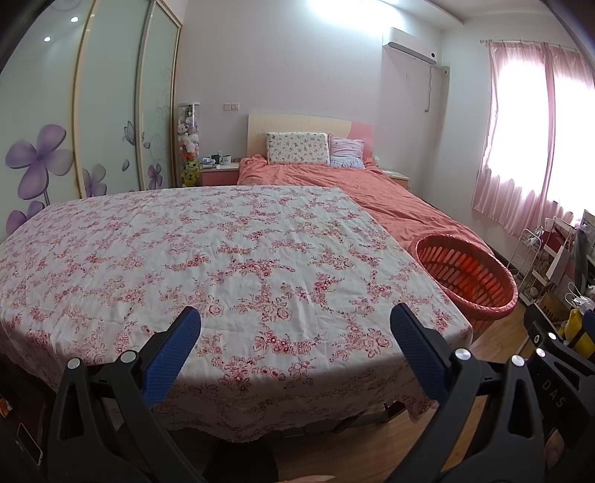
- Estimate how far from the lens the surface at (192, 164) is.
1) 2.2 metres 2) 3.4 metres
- 1) 2.2 metres
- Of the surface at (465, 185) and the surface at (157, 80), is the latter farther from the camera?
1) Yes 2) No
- 2) No
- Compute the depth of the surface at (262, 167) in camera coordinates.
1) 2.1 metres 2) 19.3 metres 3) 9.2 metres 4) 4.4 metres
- 1) 2.1 metres
